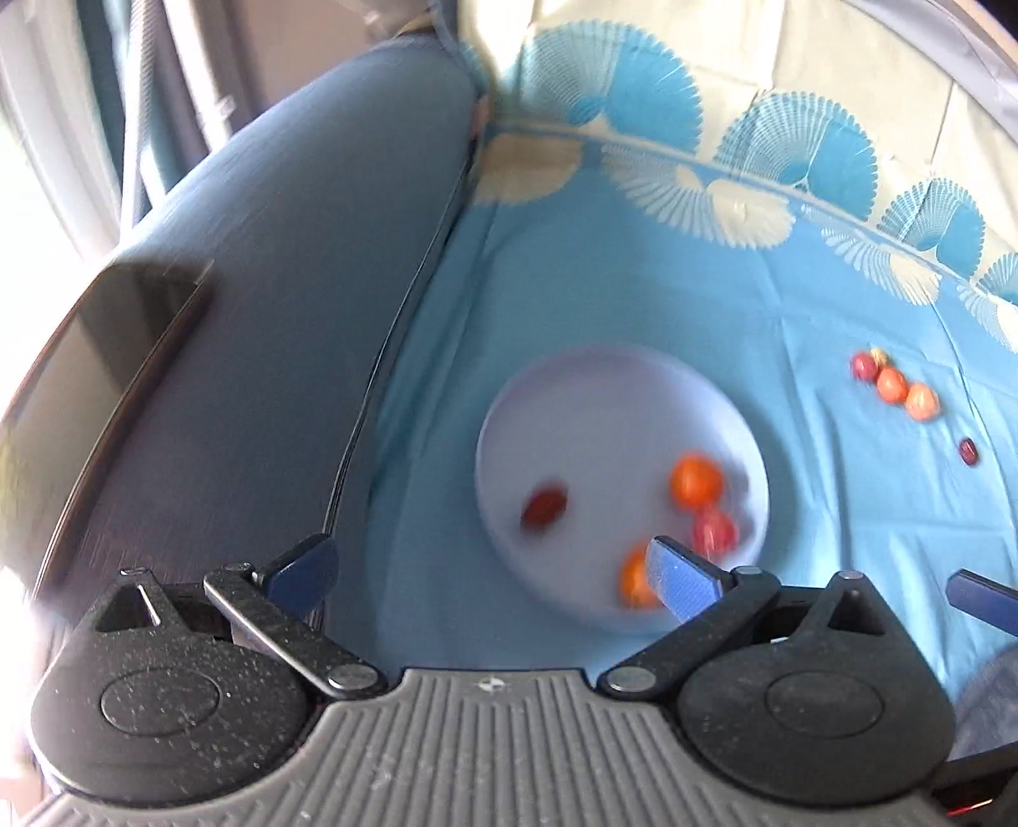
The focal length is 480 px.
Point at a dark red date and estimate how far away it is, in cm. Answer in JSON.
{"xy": [544, 506], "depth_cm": 27.7}
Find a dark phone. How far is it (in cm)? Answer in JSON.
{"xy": [96, 382], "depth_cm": 14.2}
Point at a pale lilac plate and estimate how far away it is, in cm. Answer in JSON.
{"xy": [592, 408], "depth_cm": 32.7}
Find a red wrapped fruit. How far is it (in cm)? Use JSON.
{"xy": [714, 530], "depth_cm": 26.0}
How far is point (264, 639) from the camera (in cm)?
6.7
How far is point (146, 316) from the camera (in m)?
0.162
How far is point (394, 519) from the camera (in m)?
0.277
